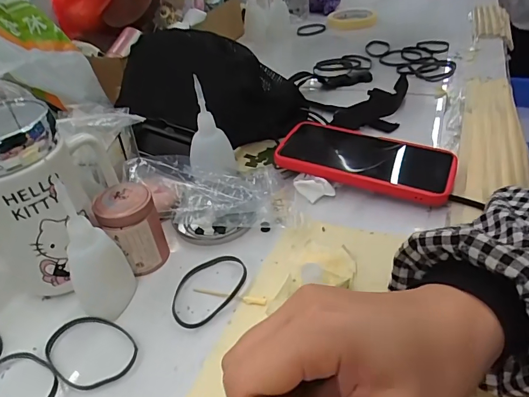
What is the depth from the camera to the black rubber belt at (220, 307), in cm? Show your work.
Edge pixels: (174, 319), (240, 259)
Real span parallel to the image plane ≈ 6.9 cm
Span in the image = √((240 − 174)² + (319 − 259)²) = 89 px
Focal length ≈ 420 px
Depth = focal length × real span ÷ span in the image = 420 × 6.9 ÷ 89 = 32.6 cm
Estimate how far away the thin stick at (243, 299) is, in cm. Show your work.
Edge pixels: (193, 290), (266, 301)
Real span parallel to the image plane ≈ 5.6 cm
Span in the image = √((266 − 193)² + (301 − 290)²) = 74 px
Depth = focal length × real span ÷ span in the image = 420 × 5.6 ÷ 74 = 31.8 cm
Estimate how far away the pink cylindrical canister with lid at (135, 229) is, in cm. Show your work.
Edge pixels: (113, 185), (155, 270)
Real span parallel to the image plane ≈ 7.7 cm
Span in the image = √((155 − 113)² + (270 − 185)²) = 95 px
Depth = focal length × real span ÷ span in the image = 420 × 7.7 ÷ 95 = 34.0 cm
